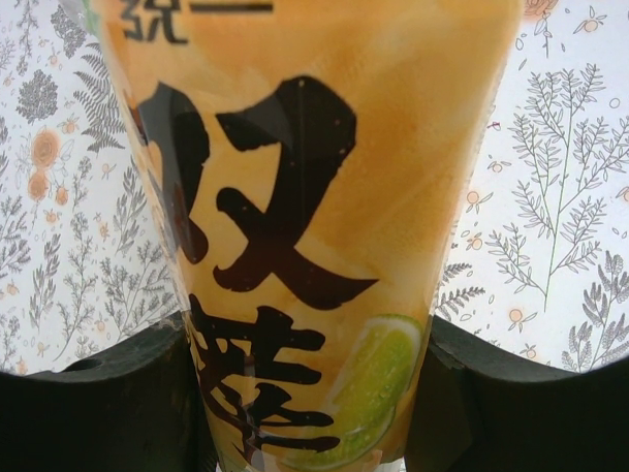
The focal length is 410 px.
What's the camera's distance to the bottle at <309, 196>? 5.5 centimetres
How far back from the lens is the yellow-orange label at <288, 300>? 6.4 centimetres
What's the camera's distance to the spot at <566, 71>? 28.1 centimetres
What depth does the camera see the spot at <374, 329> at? 7.0 centimetres
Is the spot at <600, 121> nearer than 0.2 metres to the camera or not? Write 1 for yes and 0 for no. 0
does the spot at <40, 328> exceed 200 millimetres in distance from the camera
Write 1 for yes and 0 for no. 1
